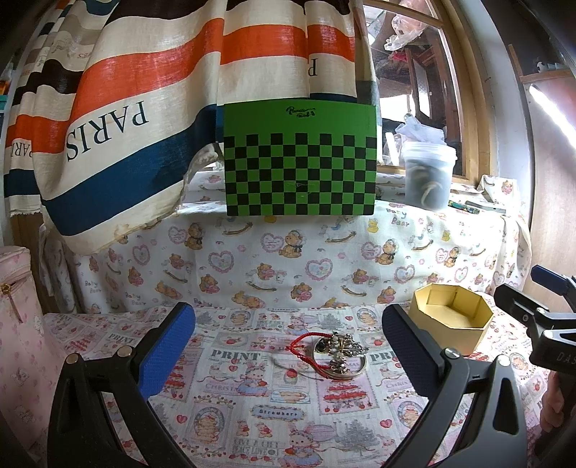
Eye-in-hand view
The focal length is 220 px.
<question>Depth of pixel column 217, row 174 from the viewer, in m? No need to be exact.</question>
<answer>approximately 0.37 m</answer>
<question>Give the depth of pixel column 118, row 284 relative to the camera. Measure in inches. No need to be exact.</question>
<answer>approximately 12 in</answer>
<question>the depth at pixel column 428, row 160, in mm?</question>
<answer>approximately 261 mm</answer>
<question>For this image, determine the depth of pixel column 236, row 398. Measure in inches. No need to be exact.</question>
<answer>approximately 6 in</answer>
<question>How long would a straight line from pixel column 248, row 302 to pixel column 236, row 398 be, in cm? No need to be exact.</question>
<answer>approximately 16 cm</answer>
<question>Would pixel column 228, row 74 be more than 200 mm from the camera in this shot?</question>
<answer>yes</answer>
